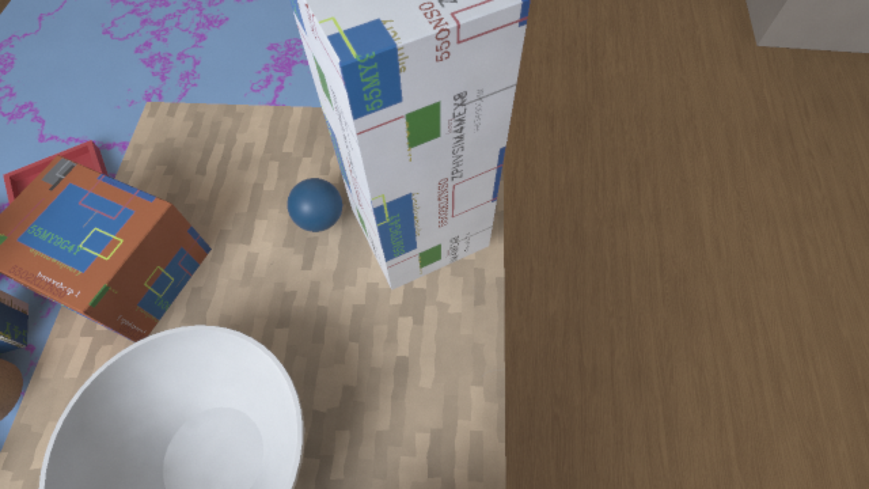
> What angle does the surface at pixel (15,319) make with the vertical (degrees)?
~0°
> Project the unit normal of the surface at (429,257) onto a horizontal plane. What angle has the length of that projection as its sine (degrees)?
~90°
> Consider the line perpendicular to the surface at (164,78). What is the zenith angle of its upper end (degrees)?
~0°
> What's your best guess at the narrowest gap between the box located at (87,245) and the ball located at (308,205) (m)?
~0.07 meters
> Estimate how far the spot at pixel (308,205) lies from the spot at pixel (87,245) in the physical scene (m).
~0.15 meters
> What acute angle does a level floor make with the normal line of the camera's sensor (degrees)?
~62°
